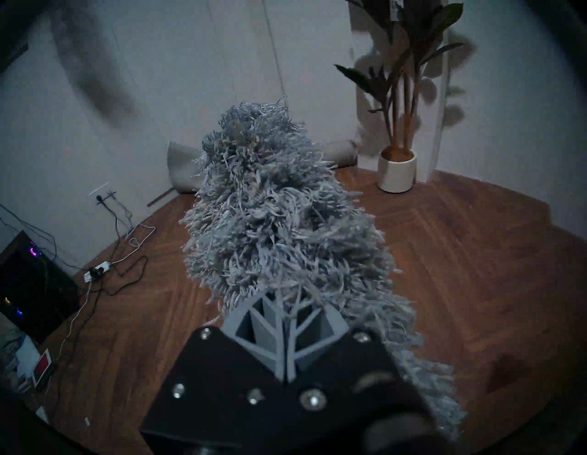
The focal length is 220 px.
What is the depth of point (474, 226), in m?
1.03
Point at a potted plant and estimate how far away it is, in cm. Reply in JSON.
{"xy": [425, 24], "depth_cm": 78.1}
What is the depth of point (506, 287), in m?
0.76
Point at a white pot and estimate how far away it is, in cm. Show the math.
Position in the image: (394, 176)
Edges: (377, 172), (415, 172)
Apparent size = 415 − 377 = 38 px
True size ≈ 21.9 cm
Distance from the camera = focal length × true size / apparent size = 220 × 21.9 / 38 = 126.8 cm
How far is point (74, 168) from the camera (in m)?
1.23
